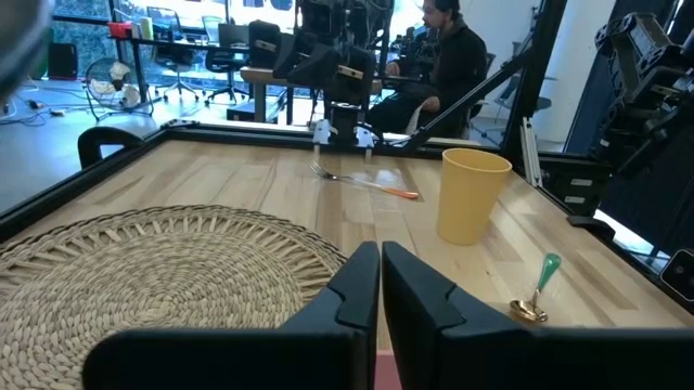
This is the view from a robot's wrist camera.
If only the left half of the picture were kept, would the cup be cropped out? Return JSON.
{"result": "yes"}
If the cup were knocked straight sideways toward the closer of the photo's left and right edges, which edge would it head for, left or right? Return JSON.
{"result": "right"}
